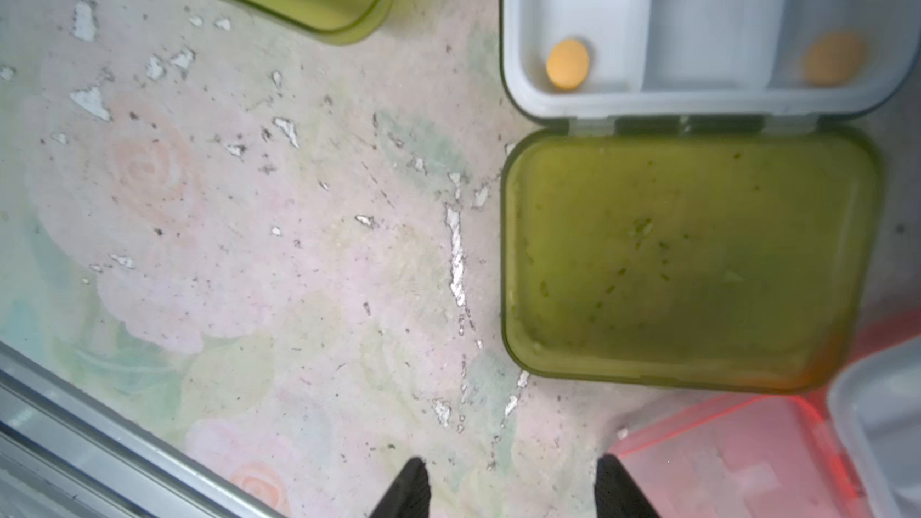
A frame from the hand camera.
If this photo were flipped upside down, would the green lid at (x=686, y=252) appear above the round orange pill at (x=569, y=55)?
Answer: yes
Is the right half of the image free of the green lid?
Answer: no
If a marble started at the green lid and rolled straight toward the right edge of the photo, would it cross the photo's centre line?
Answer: no
